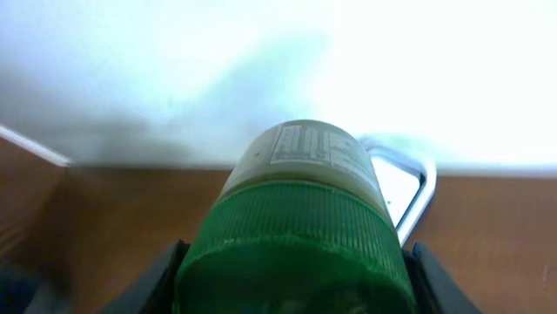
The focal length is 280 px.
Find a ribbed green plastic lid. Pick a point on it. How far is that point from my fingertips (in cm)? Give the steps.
Where the fingertips would meet: at (275, 260), depth: about 9.5 cm
Ribbed green plastic lid: at (294, 252), depth: about 6.3 cm
Ahead = object depth - fingertip depth = 6.3 - 9.5 = -3.2 cm
Right of the fingertips: about 0.4 cm
Down from the fingertips: about -1.4 cm
Total distance = sqrt(ahead^2 + right^2 + down^2) = sqrt((-3.2)^2 + 0.4^2 + (-1.4)^2) = 3.5 cm
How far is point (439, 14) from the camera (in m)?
0.220
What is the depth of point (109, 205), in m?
0.579
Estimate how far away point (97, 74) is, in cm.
40.1
